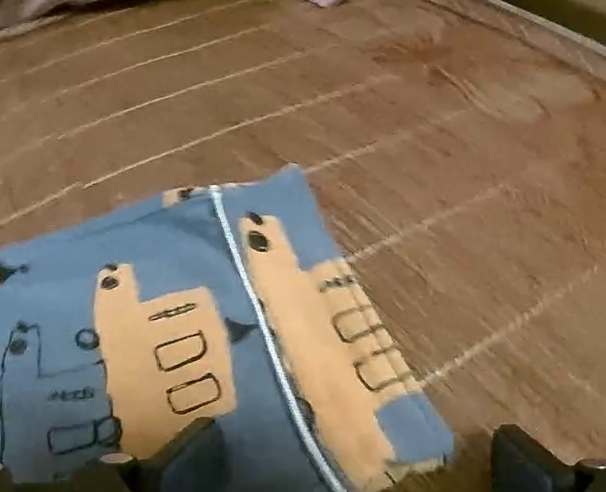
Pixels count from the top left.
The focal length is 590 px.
Compute the depth of the pants seen at (162,350) in camera coordinates. In meters, please. No need to be exact. -> The camera sees the pants seen at (162,350) at a depth of 0.18 m.
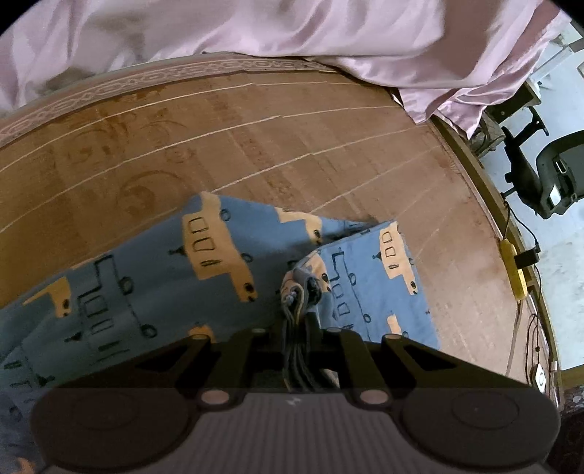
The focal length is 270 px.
Compute the depth of the yellow power strip seen at (513,269) in camera coordinates. In meters, please. No need to be exact. -> The camera sees the yellow power strip seen at (513,269) at a depth of 0.51 m.
